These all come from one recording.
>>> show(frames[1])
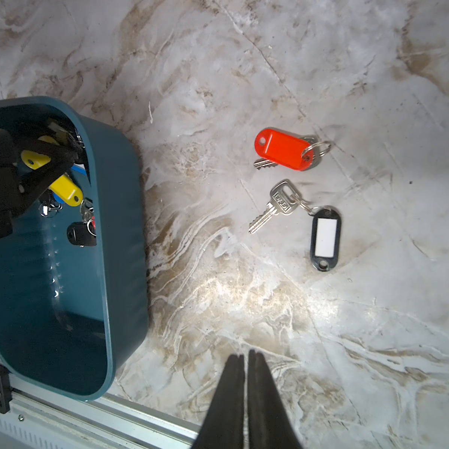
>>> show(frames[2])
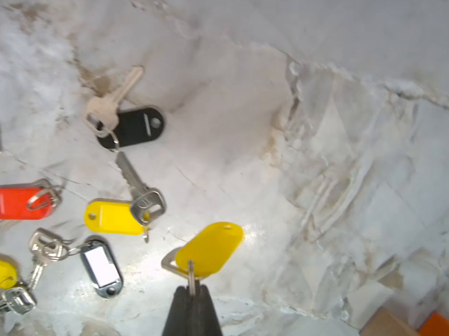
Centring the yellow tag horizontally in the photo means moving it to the right.
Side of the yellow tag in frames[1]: left.
